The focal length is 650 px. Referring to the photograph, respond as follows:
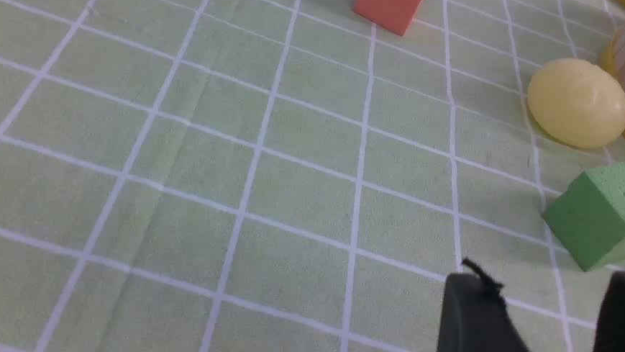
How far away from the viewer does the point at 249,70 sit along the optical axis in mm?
341

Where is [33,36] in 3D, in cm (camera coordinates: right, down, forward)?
(-13.2, -6.6, 30.4)

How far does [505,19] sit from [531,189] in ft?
0.576

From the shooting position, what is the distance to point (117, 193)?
0.262 m

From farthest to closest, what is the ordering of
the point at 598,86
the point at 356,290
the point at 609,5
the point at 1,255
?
the point at 609,5, the point at 598,86, the point at 356,290, the point at 1,255

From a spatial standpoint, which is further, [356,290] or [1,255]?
[356,290]

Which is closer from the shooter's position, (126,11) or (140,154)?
(140,154)

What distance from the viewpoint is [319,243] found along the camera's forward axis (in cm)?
27.9

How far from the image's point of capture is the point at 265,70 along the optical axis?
345mm

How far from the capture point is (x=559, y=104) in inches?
14.32

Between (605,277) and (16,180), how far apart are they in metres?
0.272

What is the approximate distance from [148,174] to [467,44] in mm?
249

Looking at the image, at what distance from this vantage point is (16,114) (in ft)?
0.890

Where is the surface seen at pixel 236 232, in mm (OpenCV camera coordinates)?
(-32, 23, 269)

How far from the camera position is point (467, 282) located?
0.362 ft

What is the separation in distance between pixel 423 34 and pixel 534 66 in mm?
81

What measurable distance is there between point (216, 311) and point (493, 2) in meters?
0.349

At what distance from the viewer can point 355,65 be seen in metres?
0.375

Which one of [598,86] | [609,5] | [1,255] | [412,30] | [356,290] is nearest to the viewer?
[1,255]

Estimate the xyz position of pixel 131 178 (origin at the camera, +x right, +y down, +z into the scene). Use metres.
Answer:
(-0.076, 0.001, 0.269)

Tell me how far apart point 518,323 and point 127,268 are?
0.167 metres

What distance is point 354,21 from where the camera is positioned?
40.6 centimetres

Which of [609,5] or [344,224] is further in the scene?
[609,5]
